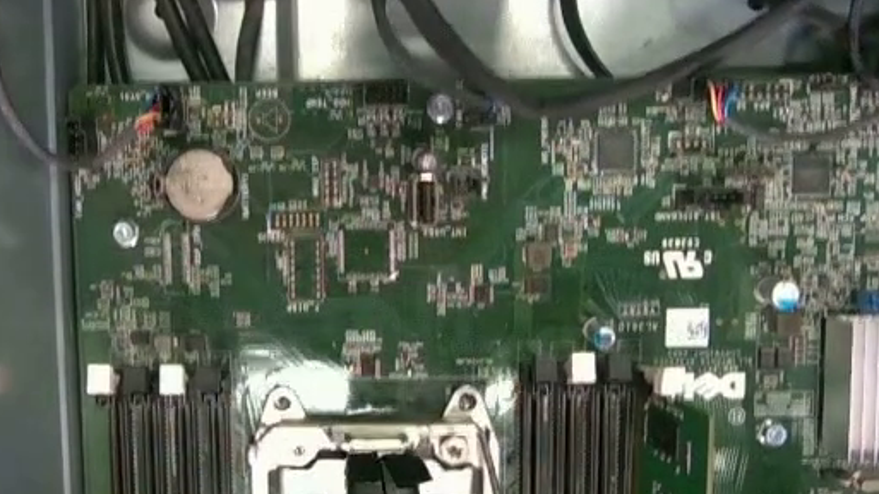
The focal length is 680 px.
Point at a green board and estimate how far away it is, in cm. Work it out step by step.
Location: (400, 249)
Edges: (79, 320), (821, 341)
Size in pixels = sqrt((821 - 79)^2 + (341 - 320)^2) = 742 px
Physical size: about 22.4 cm
Depth = focal length * physical size / size in pixels = 680 * 22.4 / 742 = 20.5 cm
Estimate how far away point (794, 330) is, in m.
0.20
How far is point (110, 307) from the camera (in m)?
0.21
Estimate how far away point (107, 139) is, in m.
0.20
